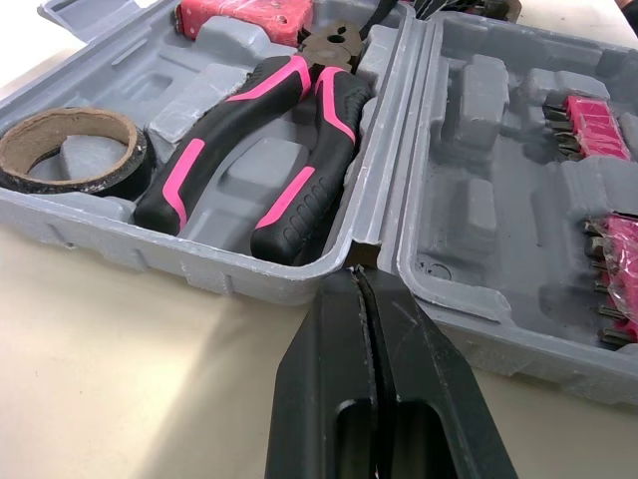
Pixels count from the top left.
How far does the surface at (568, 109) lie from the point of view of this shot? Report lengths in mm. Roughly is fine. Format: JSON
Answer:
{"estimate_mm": 163}
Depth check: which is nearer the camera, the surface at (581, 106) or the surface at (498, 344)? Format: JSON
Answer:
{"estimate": "surface at (498, 344)"}
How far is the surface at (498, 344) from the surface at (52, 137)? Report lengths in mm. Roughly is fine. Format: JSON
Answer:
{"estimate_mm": 147}
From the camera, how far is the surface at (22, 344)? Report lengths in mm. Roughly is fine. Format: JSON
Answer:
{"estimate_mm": 97}
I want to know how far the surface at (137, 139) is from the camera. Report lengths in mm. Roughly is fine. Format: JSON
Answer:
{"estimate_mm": 123}
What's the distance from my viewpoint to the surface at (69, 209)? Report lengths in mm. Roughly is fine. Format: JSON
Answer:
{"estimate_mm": 96}
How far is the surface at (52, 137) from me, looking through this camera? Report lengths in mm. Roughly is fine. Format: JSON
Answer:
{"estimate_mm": 128}
